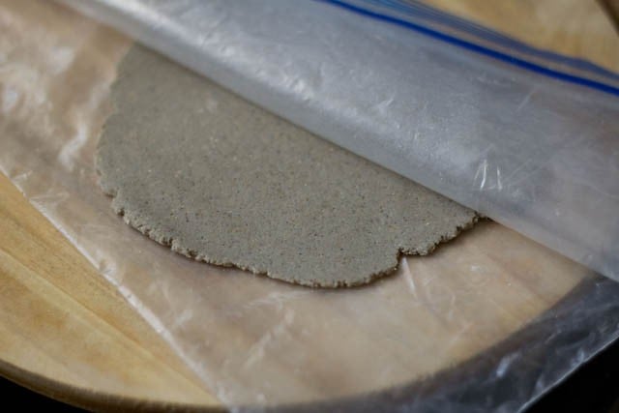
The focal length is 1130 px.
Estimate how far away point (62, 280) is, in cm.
39.5
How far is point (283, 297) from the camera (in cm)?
39.2
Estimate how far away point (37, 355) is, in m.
0.368
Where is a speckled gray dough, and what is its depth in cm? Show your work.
Position in the image: (255, 186)
Edge pixels: (104, 128), (429, 250)
Span in the image = √((429 - 104)² + (250 - 128)²) = 347 px
True span ≈ 13.0 cm
Distance from the camera = focal length × true span / span in the image = 1130 × 13.0 / 347 = 42.3 cm
